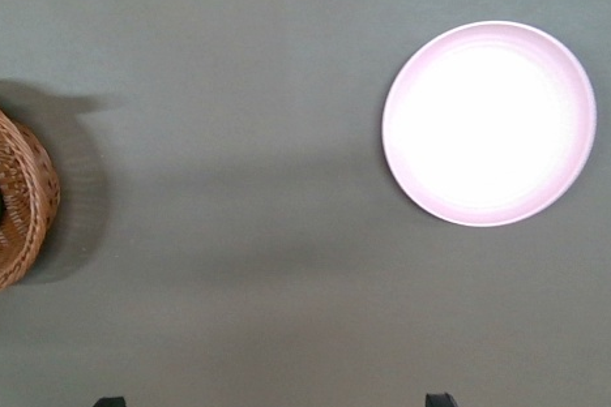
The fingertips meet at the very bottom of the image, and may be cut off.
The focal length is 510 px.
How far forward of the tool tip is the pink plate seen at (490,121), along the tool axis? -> approximately 345mm
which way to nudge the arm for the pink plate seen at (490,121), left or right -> right
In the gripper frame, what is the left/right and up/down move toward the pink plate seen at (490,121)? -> right by 191mm / up by 117mm
